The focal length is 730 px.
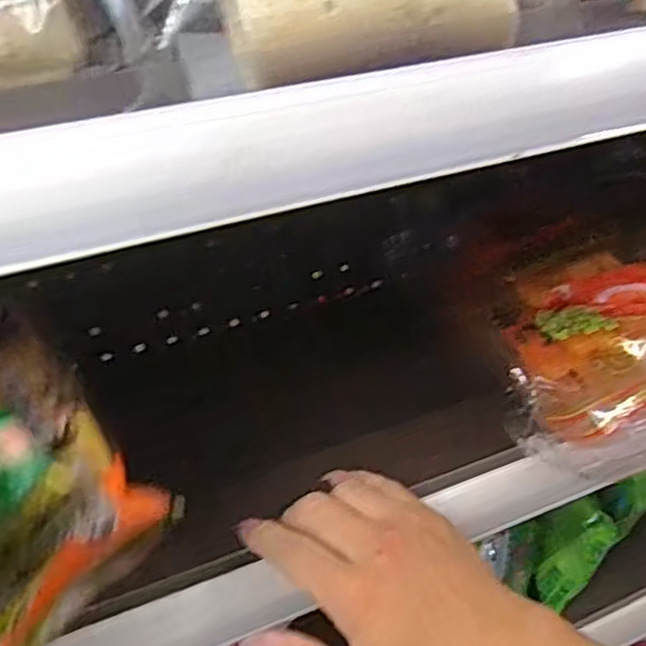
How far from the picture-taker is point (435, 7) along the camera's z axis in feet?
0.915

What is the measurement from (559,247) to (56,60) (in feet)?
1.058

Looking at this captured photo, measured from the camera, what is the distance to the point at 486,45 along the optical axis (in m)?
0.297

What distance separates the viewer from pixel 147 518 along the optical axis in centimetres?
33.1

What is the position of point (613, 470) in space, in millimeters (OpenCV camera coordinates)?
(165, 84, 380)

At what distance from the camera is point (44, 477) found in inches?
11.48

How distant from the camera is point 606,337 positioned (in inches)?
16.41

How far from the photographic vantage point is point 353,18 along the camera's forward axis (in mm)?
276

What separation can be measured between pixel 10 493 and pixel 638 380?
31.5cm

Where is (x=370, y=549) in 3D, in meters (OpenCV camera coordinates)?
(0.026, 0.114, 0.359)

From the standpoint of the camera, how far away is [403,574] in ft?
1.130

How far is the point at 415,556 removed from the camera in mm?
352

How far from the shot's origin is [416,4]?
0.277 m

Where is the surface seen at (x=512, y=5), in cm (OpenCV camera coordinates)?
(7.7, -12.5, 28.7)
